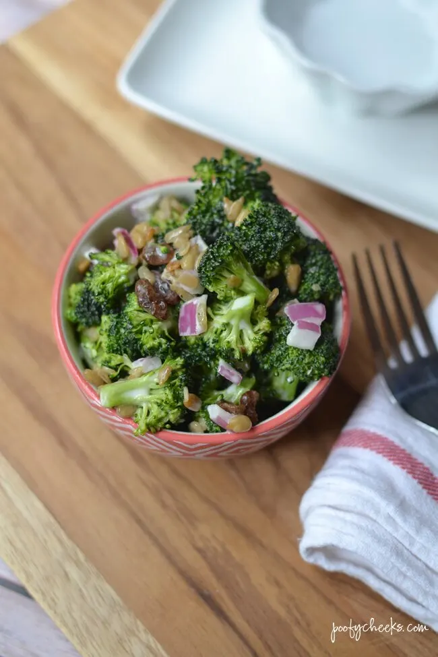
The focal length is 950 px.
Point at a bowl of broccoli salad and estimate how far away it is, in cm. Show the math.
Pixel: (201, 313)
Opposite edges: (114, 428), (282, 202)
Apparent size = √((282 − 114)² + (428 − 202)²) = 282 px
True size ≈ 10.4 cm
Distance from the camera = focal length × true size ÷ apparent size = 950 × 10.4 ÷ 282 = 35.0 cm
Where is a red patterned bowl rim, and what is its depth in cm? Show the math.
Pixel: (179, 434)
Opposite edges: (54, 288), (323, 391)
Apparent size = √((323 − 54)² + (391 − 288)²) = 288 px
True size ≈ 10.5 cm
Distance from the camera = focal length × true size ÷ apparent size = 950 × 10.5 ÷ 288 = 34.6 cm
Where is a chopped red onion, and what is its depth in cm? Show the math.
Pixel: (193, 317)
Opposite edges: (186, 335), (203, 294)
Apparent size = √((203 − 186)² + (335 − 294)²) = 44 px
True size ≈ 1.6 cm
Distance from the camera = focal length × true size ÷ apparent size = 950 × 1.6 ÷ 44 = 34.5 cm
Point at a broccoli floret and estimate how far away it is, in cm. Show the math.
Pixel: (228, 186)
Opposite edges: (193, 228), (257, 158)
Apparent size = √((257 − 193)² + (228 − 158)²) = 95 px
True size ≈ 3.8 cm
Distance from the camera = focal length × true size ÷ apparent size = 950 × 3.8 ÷ 95 = 38.0 cm
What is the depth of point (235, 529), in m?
0.381
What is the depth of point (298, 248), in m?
0.360
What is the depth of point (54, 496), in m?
0.387
